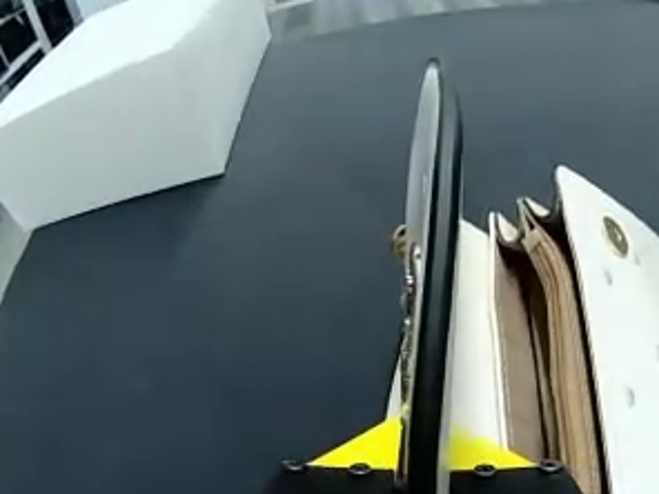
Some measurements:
Q: Pick the farther one: point (27, 194) or point (232, 303).
A: Point (27, 194)
Q: By what amount is point (571, 18) deeper than point (637, 176)?
A: 241 mm
Q: How far is it from point (23, 357) over to point (571, 18)?
A: 813 mm
Q: What depth does the camera see point (312, 3) at?
A: 849 mm
